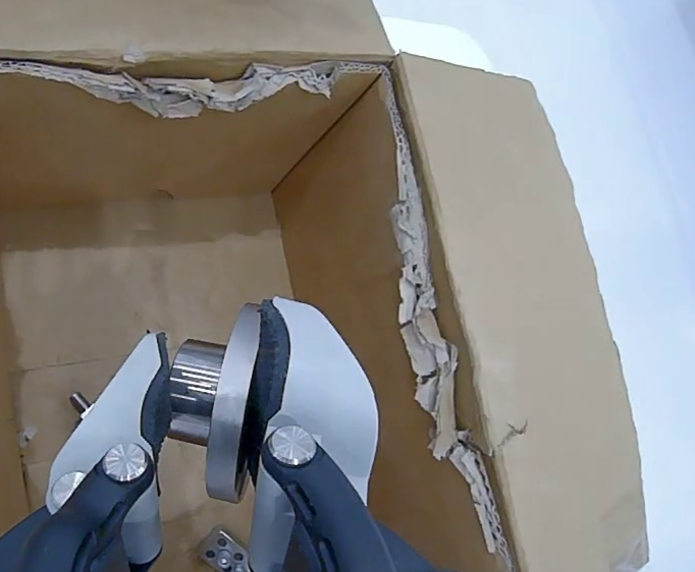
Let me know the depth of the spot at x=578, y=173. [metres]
1.696 metres
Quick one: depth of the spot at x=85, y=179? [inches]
11.9 inches
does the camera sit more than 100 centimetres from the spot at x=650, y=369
Yes
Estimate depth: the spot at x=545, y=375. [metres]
0.283 metres
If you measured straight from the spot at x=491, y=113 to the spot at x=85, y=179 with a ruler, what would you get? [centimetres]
25.5 centimetres
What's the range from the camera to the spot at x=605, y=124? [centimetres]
182.4 centimetres
